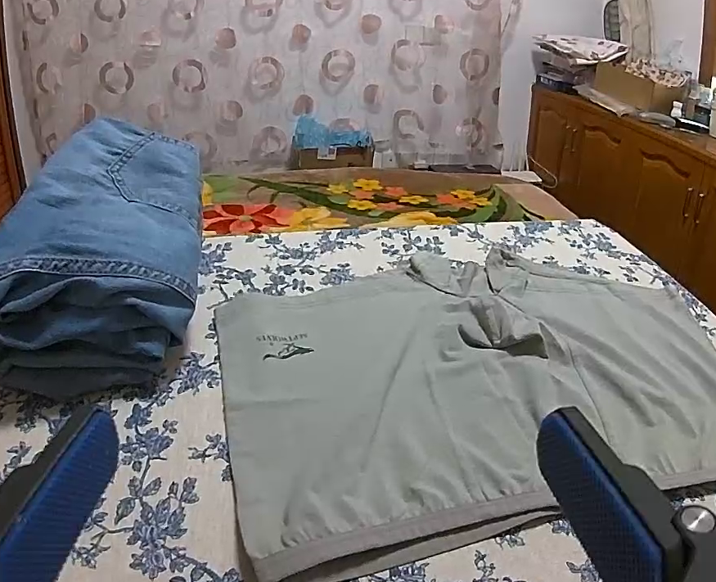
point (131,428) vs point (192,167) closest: point (131,428)
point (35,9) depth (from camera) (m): 1.58
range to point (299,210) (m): 1.32
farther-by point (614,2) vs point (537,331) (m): 1.53
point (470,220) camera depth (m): 1.30
